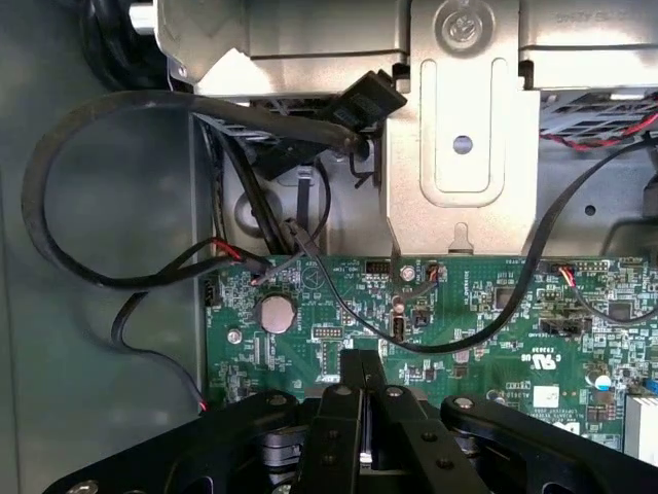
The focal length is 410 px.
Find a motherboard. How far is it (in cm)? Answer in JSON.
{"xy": [494, 310], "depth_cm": 21.3}
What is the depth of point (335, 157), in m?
0.22
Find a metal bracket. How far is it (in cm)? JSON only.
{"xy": [586, 15], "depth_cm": 12.5}
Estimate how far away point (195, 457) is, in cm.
8.2
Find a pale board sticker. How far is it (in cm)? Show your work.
Location: (545, 395)
Opposite edges: (533, 397), (559, 397)
Apparent size = 559 - 533 = 26 px
Real size: about 1.4 cm
Distance = focal length * real size / apparent size = 410 * 1.4 / 26 = 22.1 cm
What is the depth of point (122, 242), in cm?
15.4
